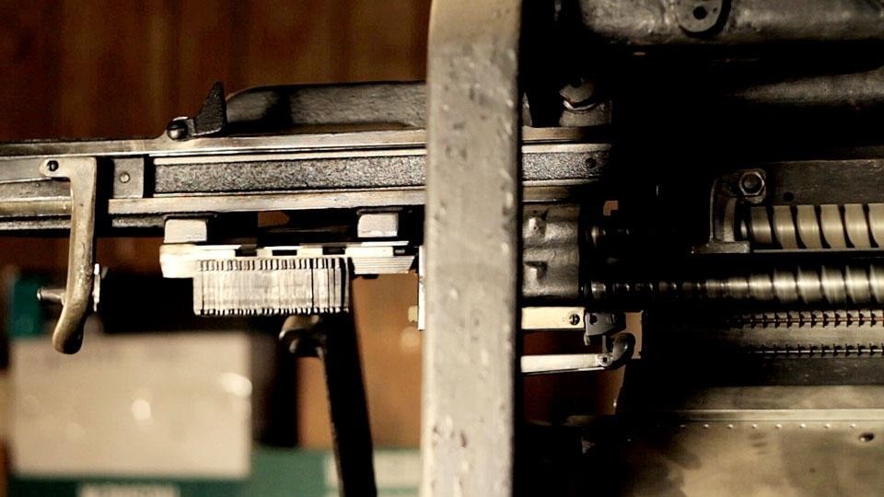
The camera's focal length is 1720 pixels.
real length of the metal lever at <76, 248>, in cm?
11
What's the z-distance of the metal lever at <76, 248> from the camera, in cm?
97
